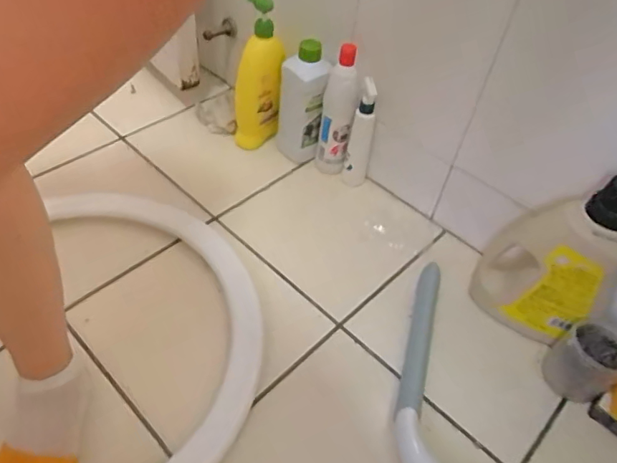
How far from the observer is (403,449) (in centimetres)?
63.2

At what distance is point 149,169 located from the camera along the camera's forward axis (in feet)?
3.203

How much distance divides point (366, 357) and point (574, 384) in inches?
11.33

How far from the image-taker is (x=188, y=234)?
2.823 ft

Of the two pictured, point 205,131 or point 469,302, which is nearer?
point 469,302

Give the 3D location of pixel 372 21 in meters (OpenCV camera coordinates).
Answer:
(0.123, -0.403, 0.962)

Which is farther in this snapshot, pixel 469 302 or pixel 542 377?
pixel 469 302

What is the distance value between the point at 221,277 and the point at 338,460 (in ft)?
1.051

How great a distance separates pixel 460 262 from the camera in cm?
86.6

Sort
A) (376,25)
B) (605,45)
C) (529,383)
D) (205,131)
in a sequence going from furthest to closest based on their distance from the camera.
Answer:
(205,131) > (376,25) > (529,383) > (605,45)

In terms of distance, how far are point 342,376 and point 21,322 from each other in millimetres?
432

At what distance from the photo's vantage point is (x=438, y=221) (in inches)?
36.96

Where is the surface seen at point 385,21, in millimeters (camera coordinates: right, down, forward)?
(145, -399, 956)

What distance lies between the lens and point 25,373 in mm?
548

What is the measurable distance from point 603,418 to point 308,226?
53.6cm

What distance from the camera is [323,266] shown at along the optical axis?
2.802 ft

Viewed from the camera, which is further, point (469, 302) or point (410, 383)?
point (469, 302)

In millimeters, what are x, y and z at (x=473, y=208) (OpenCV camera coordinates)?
(281, -39, 866)

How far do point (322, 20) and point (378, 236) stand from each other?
393 millimetres

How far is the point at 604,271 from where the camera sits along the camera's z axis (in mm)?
653

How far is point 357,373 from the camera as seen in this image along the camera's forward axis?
738 millimetres

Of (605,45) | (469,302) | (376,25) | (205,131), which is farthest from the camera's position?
(205,131)

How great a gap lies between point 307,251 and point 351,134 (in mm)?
242
